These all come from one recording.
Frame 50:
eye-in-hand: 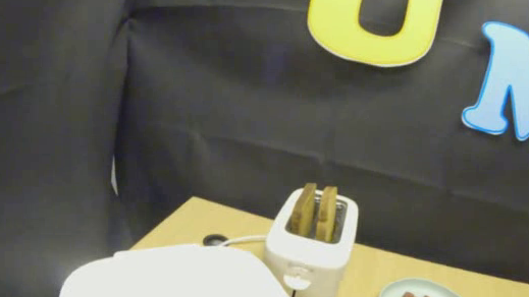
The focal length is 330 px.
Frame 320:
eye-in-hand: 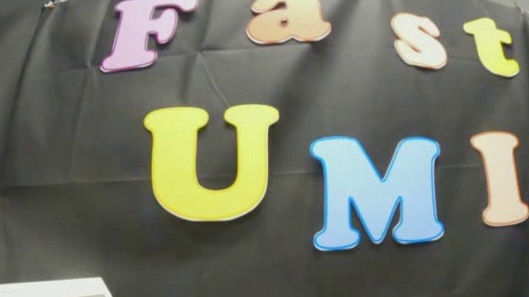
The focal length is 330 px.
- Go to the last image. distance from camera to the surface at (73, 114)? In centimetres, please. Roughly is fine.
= 87
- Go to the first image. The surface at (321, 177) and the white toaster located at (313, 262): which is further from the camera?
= surface at (321, 177)
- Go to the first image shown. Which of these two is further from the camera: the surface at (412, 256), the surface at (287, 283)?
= surface at (412, 256)
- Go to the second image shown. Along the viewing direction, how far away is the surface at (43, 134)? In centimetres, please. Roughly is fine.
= 84
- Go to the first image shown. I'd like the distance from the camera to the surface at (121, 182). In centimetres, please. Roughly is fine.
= 106
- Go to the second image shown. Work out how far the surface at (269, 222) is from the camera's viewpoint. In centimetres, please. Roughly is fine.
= 81
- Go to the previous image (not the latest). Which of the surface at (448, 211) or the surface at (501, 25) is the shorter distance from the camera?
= surface at (501, 25)
